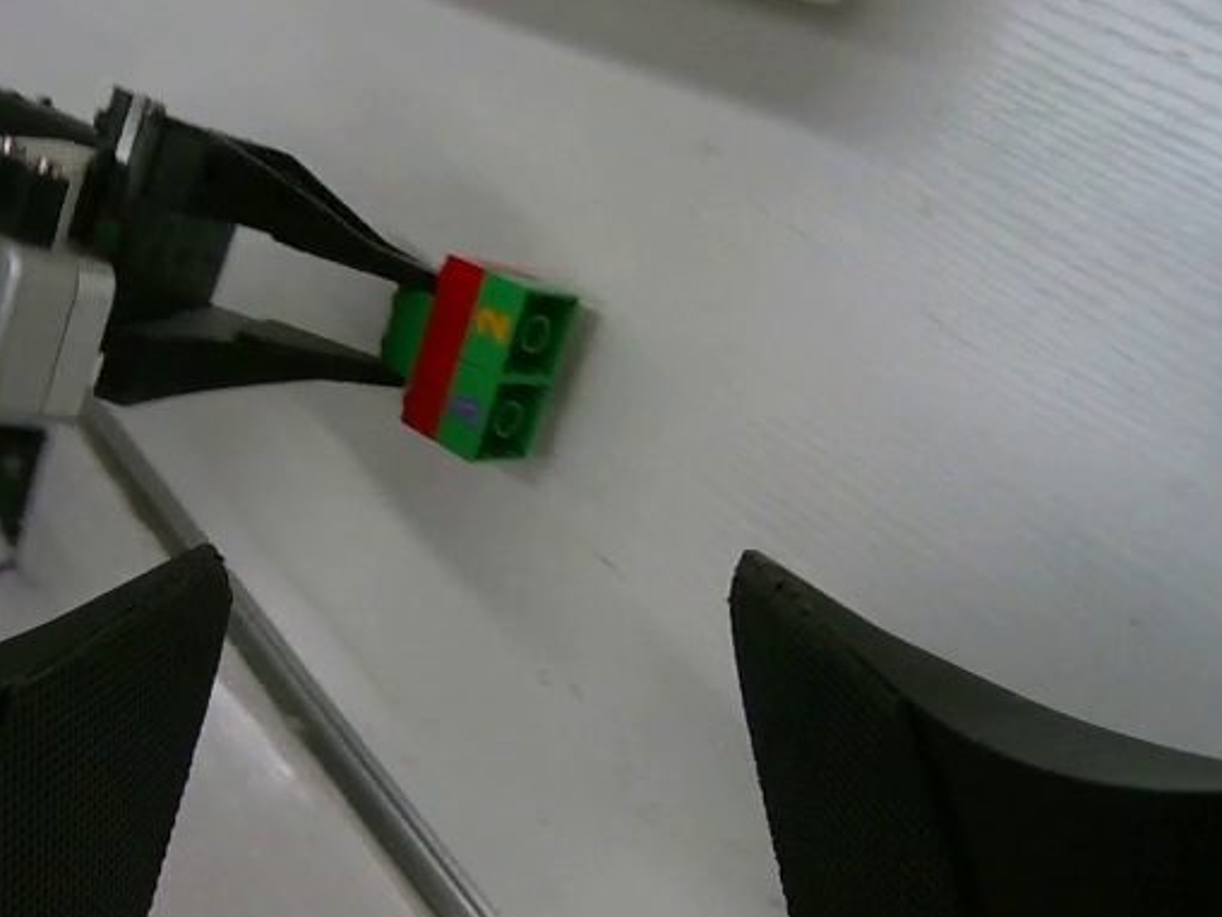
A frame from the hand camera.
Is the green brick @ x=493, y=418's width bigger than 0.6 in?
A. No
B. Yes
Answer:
B.
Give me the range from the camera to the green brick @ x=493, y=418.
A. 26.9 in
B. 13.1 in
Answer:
B.
